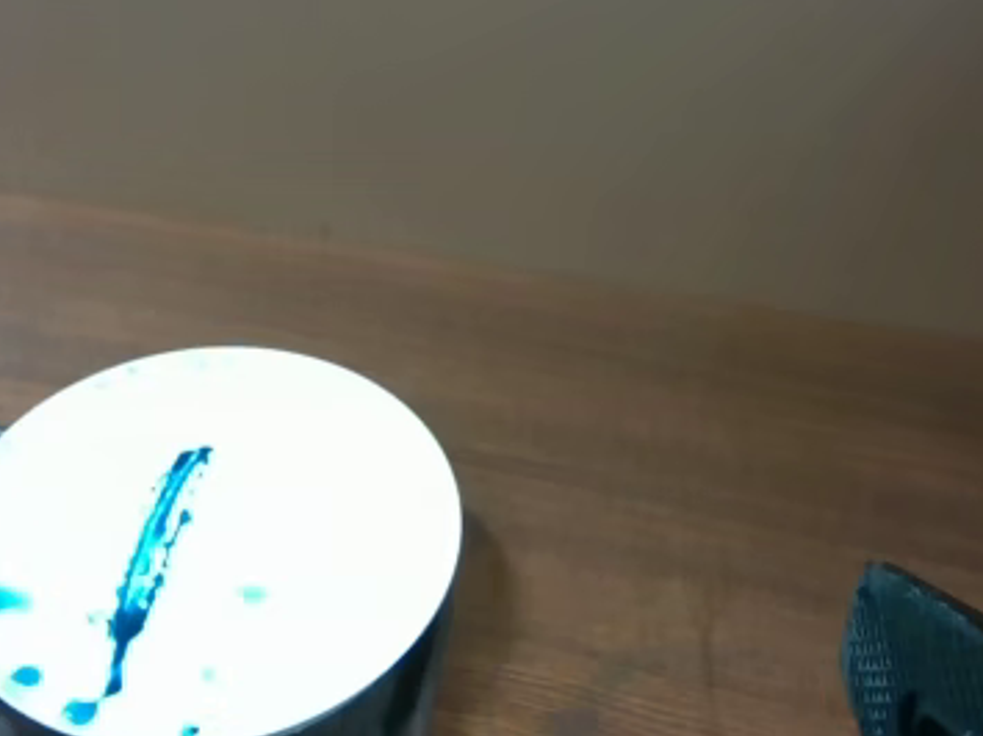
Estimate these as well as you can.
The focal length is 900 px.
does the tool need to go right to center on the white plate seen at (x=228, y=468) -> No
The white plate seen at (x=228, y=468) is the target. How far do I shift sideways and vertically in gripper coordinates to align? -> Left by 7.9 cm, down by 16.0 cm
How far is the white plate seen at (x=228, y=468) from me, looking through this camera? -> 37.6 cm
